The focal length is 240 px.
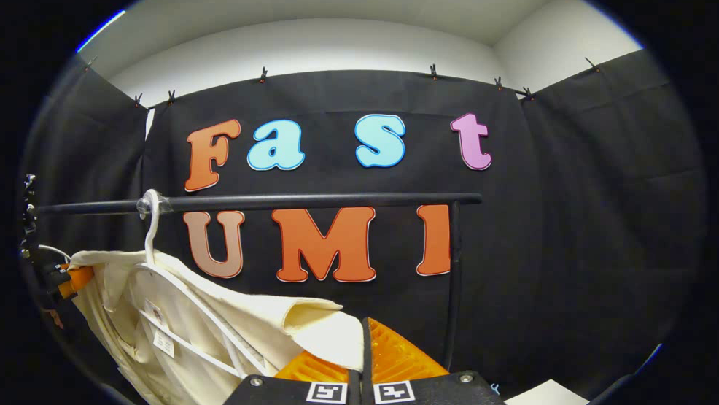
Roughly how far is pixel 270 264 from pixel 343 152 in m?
0.565

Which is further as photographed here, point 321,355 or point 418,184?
point 418,184

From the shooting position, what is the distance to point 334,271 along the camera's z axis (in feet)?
2.725

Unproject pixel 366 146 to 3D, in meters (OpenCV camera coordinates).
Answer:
(0.027, -0.246, 0.880)

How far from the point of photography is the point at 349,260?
83.4cm

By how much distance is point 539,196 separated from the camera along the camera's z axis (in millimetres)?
877

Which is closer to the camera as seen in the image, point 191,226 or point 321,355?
point 321,355

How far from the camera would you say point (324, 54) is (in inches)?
38.62

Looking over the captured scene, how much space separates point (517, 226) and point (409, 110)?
743 mm

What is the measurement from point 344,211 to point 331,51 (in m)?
0.964

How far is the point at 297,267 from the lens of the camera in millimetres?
825

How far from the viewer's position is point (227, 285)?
81.7 centimetres

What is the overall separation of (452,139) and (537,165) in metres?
0.489

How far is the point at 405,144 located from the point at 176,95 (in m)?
1.282

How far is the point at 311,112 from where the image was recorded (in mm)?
901

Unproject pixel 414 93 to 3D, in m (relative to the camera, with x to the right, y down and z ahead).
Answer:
(0.246, -0.556, 0.921)

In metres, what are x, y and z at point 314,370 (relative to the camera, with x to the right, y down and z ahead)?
(-0.020, 0.086, 0.079)

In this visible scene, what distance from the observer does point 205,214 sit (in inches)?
32.88

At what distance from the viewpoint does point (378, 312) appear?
32.34 inches

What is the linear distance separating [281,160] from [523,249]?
113.9cm
